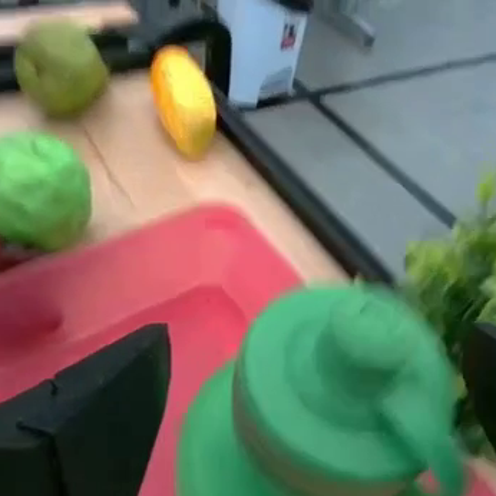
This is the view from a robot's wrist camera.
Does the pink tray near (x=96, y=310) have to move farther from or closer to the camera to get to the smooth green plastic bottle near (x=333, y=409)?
Closer.

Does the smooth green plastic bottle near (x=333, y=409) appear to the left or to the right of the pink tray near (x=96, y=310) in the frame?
Right.

